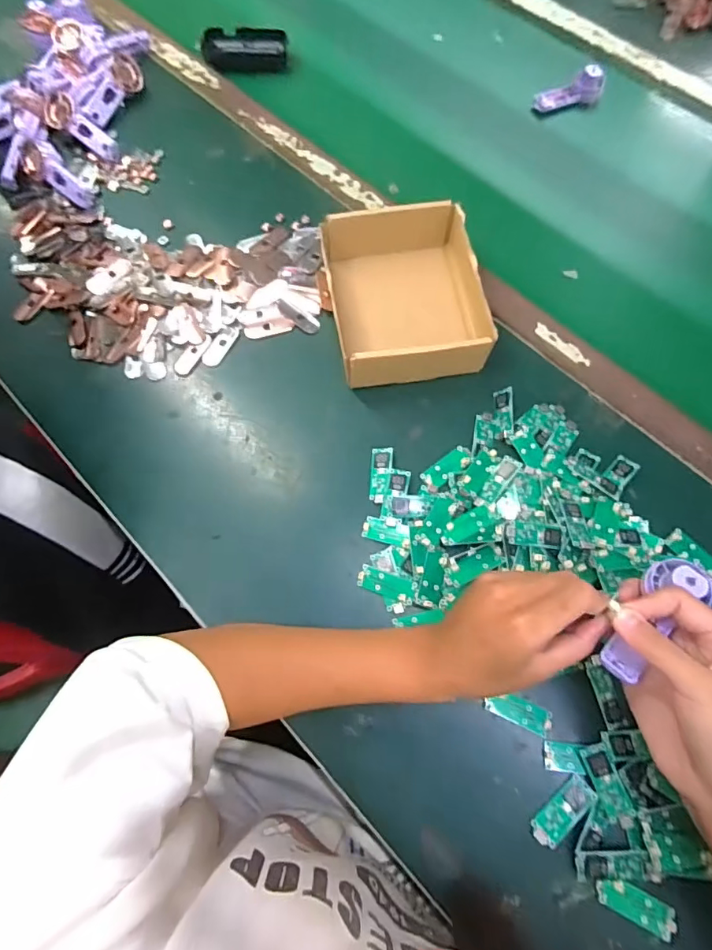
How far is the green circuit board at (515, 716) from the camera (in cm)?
37.0
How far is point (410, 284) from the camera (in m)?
0.45
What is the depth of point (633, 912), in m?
0.32
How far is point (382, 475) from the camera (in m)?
0.43
